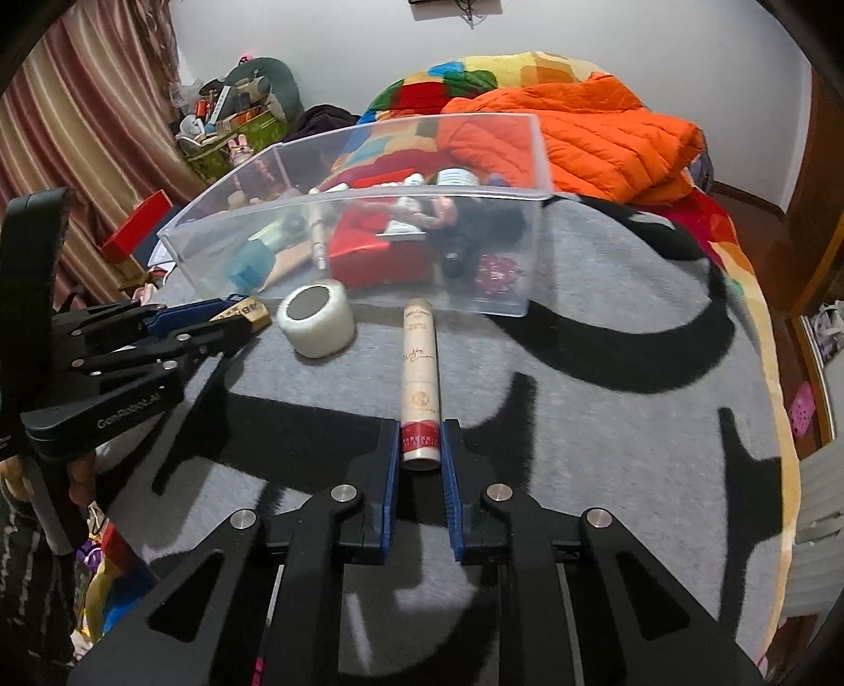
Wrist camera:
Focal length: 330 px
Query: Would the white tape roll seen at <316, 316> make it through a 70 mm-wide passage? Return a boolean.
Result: True
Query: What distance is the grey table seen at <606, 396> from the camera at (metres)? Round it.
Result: 0.13 m.
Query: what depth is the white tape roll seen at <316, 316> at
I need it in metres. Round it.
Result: 0.15 m.
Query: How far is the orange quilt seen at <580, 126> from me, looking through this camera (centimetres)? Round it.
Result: 36 cm.
